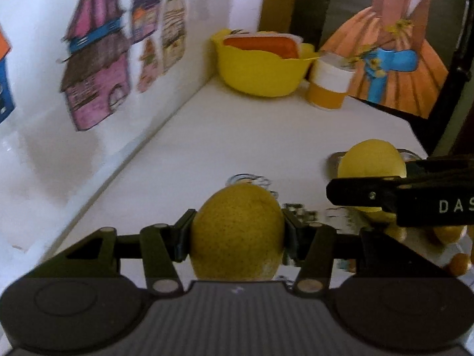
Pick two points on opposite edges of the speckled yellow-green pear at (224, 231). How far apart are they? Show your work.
Physical size ~ 4.5 cm
Edge pixels: (191, 231), (283, 233)
Apparent size = sqrt((283 - 191)**2 + (233 - 231)**2) = 92 px
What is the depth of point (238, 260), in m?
0.102
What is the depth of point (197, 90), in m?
0.443
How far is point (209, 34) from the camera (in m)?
0.422
